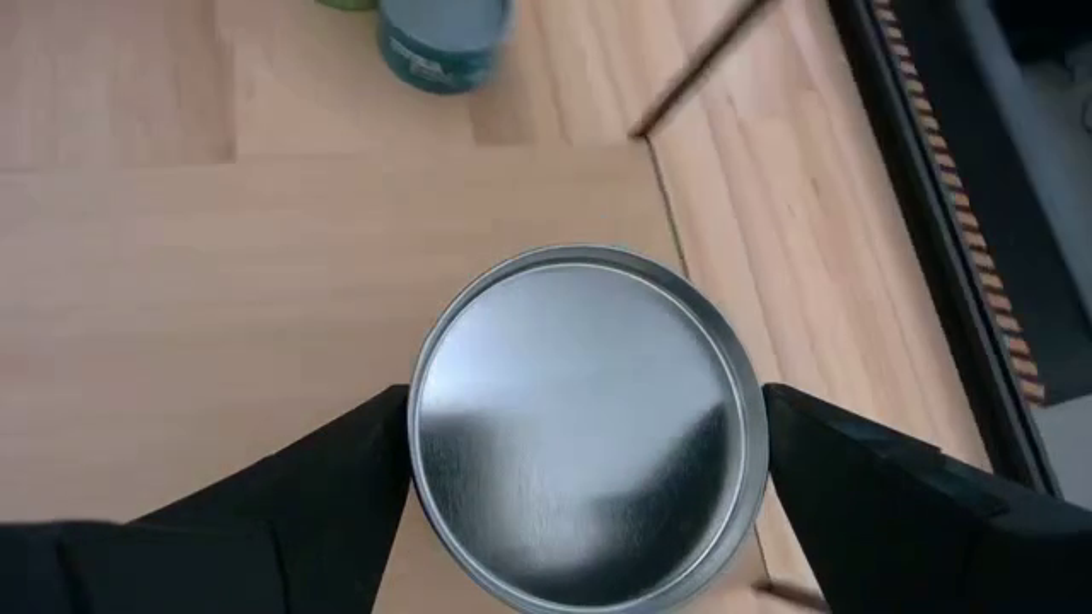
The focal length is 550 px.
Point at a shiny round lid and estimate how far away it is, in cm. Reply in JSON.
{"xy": [589, 451], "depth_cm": 9.9}
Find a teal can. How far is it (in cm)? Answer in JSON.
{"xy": [441, 34], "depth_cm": 26.2}
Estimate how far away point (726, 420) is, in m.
0.103
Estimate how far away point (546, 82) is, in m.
0.307
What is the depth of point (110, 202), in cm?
18.7
